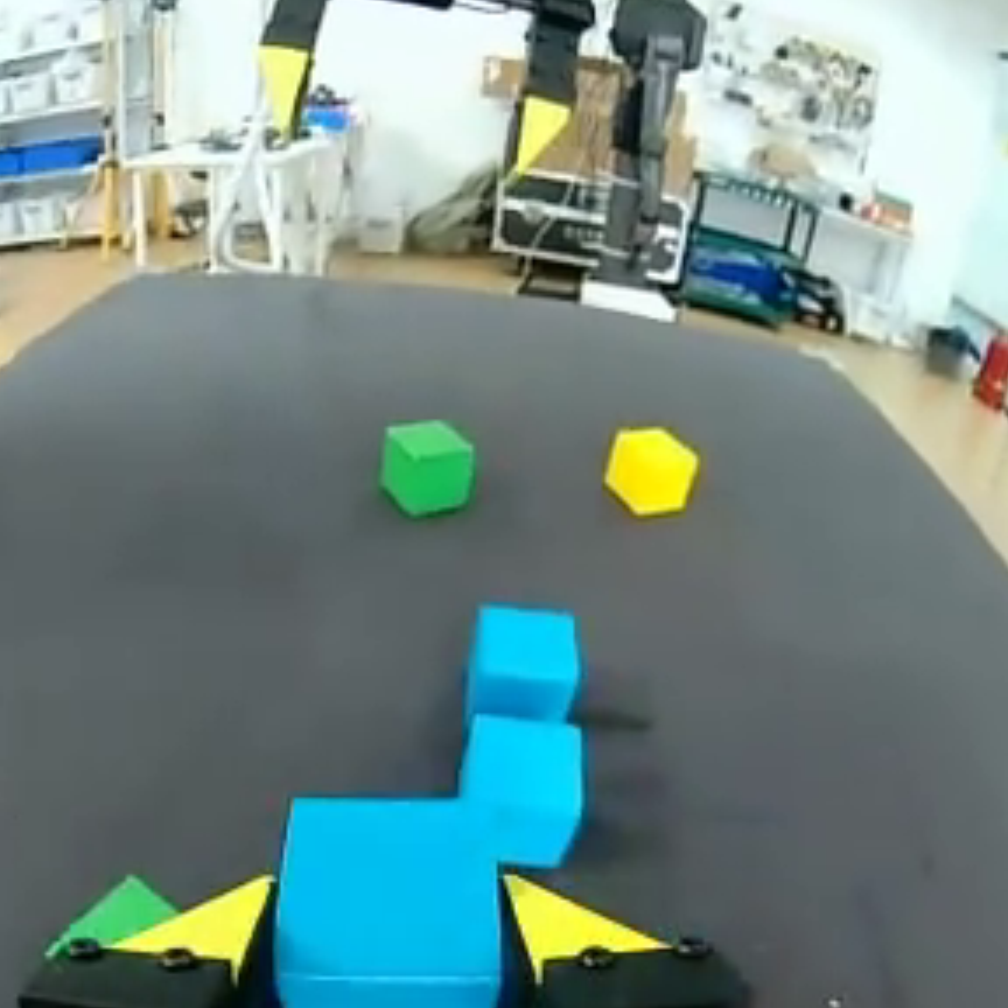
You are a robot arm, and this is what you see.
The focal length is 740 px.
1. I need the width of the green cube at (x=428, y=460). Use a full sentence.
The estimated width of the green cube at (x=428, y=460) is 4.0 centimetres.
2. Find the distance between the green cube at (x=428, y=460) and the camera. Use a full sentence.
In camera coordinates, the green cube at (x=428, y=460) has a depth of 31.4 centimetres.
3. How far is the yellow cube at (x=652, y=470) from me, looking through this camera? Use a full sentence.
The distance between the lens and the yellow cube at (x=652, y=470) is 33.4 centimetres.
